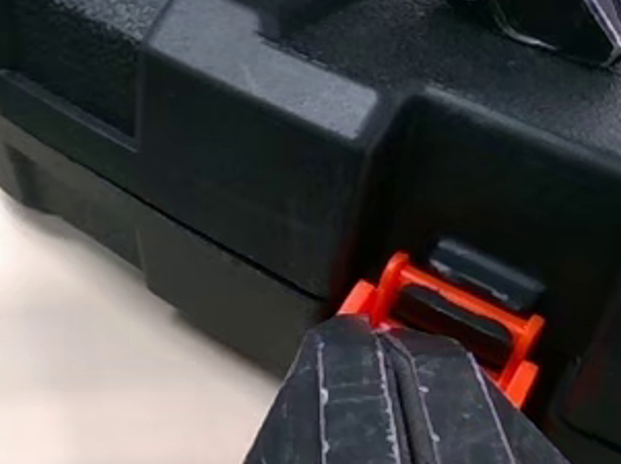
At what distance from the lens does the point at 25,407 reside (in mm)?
137

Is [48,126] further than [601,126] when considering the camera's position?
Yes

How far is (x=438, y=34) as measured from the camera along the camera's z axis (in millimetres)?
127

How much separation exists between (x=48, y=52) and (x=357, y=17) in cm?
5.3

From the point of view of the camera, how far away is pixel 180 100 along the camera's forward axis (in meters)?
0.124

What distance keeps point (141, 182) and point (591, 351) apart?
78mm

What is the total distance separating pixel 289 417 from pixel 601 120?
6.5cm

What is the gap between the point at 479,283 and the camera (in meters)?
0.113

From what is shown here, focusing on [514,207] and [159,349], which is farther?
[159,349]

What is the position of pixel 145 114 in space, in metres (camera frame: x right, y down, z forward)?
(-0.026, -0.018, 0.131)

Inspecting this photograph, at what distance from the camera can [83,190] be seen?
155mm

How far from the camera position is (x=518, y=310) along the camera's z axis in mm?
110

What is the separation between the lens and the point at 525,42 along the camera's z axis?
127 millimetres

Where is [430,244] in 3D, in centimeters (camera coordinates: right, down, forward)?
(1.7, 0.2, 11.9)

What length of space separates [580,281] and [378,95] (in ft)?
0.121

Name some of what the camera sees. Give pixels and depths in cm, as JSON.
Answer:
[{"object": "small orange latch", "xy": [459, 310], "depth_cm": 11.3}]

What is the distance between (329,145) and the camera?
0.367ft
